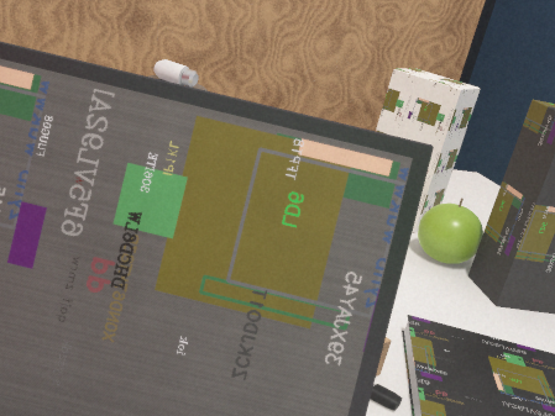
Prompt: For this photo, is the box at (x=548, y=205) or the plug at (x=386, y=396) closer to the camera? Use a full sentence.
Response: Comparing how far the box at (x=548, y=205) and the plug at (x=386, y=396) are from the camera, the nearer is the plug.

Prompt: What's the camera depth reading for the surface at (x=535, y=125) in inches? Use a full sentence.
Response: The camera is separated from the surface at (x=535, y=125) by 28.1 in.

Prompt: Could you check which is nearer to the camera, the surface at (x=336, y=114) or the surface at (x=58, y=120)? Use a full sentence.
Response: Of the surface at (x=336, y=114) and the surface at (x=58, y=120), the camera is closer to the surface at (x=58, y=120).

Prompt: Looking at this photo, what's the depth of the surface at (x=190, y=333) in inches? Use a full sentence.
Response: Seen from the camera, the surface at (x=190, y=333) lies at a depth of 14.5 in.

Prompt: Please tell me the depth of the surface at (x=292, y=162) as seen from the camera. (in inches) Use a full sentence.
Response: The surface at (x=292, y=162) has a depth from the camera of 14.4 in.

